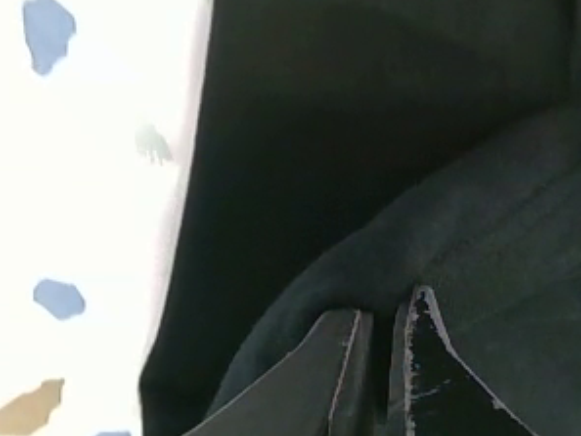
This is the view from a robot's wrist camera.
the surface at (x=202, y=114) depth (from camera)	21.3 cm.
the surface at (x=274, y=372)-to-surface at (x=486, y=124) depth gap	12.7 cm.
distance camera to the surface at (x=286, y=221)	23.0 cm.
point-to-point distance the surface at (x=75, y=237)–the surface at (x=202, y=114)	4.8 cm.
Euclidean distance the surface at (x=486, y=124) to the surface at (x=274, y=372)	14.9 cm.
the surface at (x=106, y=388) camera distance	24.0 cm.
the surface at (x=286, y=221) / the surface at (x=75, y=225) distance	5.7 cm.
